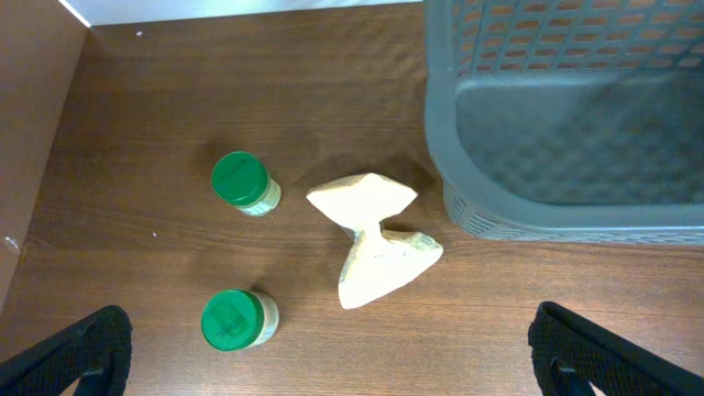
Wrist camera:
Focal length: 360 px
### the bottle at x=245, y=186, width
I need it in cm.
Somewhere near 6.2 centimeters.

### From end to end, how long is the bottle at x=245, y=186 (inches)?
Around 3.7 inches, longest side.

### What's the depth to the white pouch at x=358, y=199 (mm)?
Approximately 441 millimeters.

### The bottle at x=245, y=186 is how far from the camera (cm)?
About 43.9 centimeters from the camera.

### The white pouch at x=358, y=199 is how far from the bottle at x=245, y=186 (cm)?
About 13.9 centimeters, straight-line.

